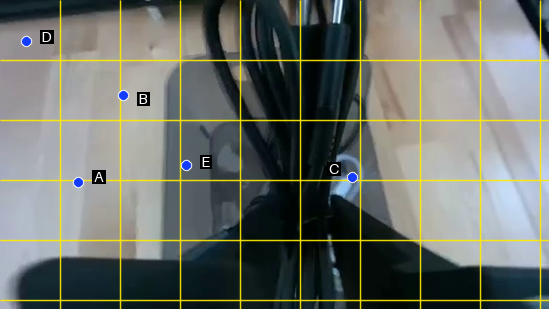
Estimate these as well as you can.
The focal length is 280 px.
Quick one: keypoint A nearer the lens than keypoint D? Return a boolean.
true
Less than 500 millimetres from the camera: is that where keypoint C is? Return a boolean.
true
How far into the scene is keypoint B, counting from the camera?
295 millimetres
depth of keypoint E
265 millimetres
